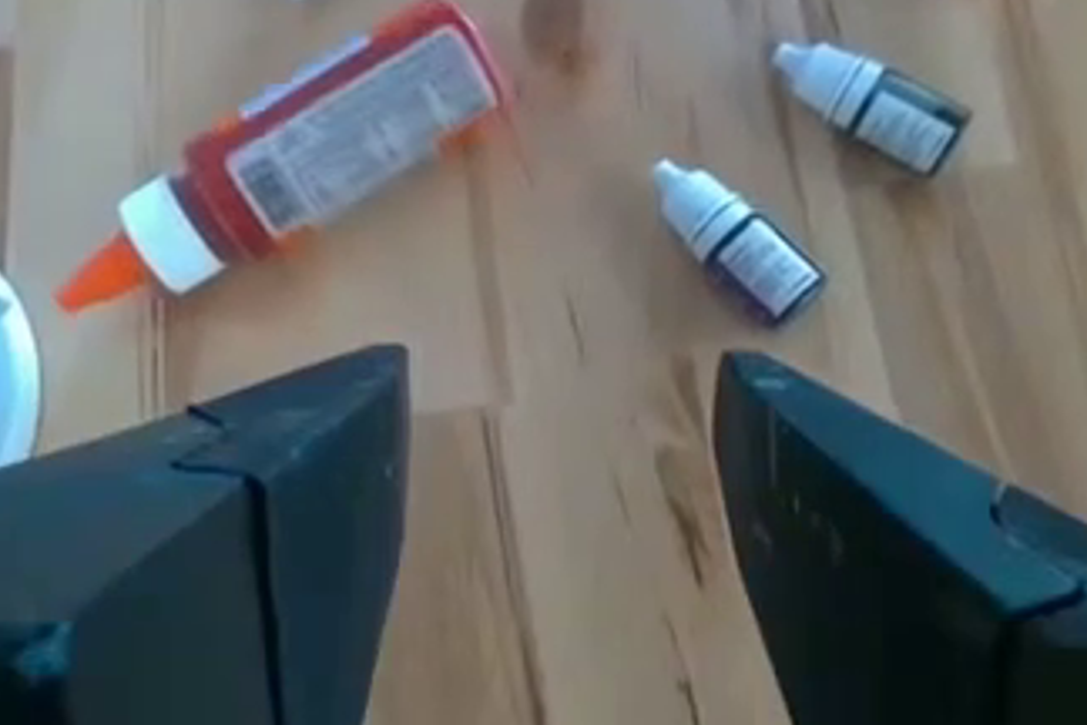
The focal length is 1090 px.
1. how long is the orange bottle at (343,125) actually, not in the image
127 millimetres
2. How wide is the orange bottle at (343,125) where the fingers would close on it?
33 millimetres
3. Between the orange bottle at (343,125) and the white-capped bottle at (904,119), how far is it?
134 millimetres
4. Tell me the distance from the viewpoint to the orange bottle at (343,125).
265 millimetres
